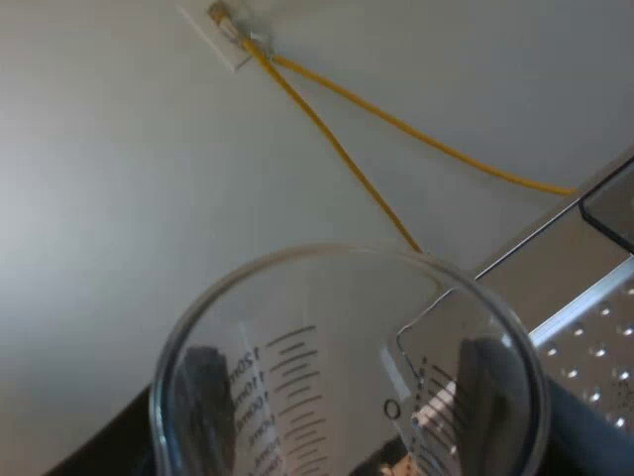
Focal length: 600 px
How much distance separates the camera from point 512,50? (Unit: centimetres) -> 100.6 cm
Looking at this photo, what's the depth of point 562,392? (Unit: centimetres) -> 9.1 cm
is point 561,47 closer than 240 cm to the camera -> yes
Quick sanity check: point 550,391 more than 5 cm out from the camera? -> yes
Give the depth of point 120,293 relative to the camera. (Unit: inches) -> 41.0 in
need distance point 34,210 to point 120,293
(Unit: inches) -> 7.7 in
